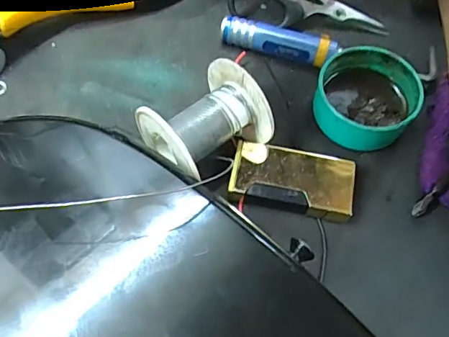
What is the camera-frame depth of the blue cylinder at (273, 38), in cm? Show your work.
Opposite edges: (220, 24), (340, 51)
Physical span across the line of sight: about 8.2 cm
Apparent span = sqrt((340 - 220)^2 + (51 - 24)^2) = 123 px
Focal length: about 460 px
Distance from the camera = focal length * physical span / apparent span = 460 * 8.2 / 123 = 30.7 cm
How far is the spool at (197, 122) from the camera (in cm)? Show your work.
Opposite edges: (150, 148), (256, 81)
Physical span across the line of sight: about 7.0 cm
Apparent span = sqrt((256 - 150)^2 + (148 - 81)^2) = 125 px
Distance from the camera = focal length * physical span / apparent span = 460 * 7.0 / 125 = 25.8 cm
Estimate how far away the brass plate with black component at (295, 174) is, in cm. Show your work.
Opposite edges: (232, 166), (354, 192)
Physical span across the line of sight: about 7.1 cm
Apparent span = sqrt((354 - 232)^2 + (192 - 166)^2) = 125 px
Distance from the camera = focal length * physical span / apparent span = 460 * 7.1 / 125 = 26.1 cm
